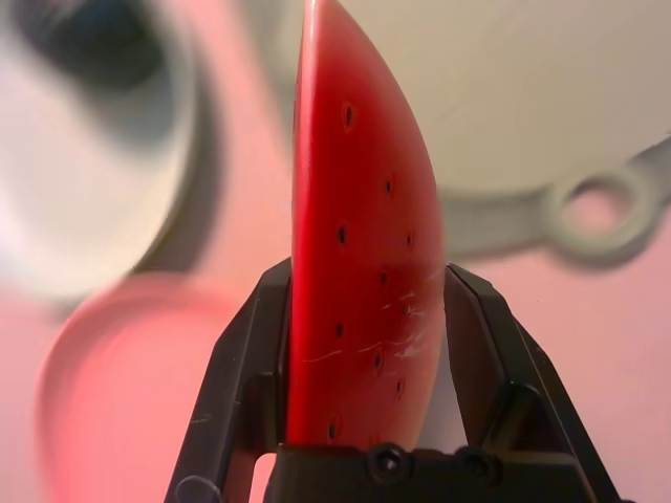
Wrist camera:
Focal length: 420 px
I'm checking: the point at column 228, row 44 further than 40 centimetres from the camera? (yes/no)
No.

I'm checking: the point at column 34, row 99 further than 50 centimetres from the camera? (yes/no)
No.

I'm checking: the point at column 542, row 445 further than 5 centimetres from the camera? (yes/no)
Yes.

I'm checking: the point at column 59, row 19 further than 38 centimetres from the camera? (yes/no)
No.

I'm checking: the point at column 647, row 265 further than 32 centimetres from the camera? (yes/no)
No.

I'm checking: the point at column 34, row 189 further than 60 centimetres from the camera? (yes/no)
No.

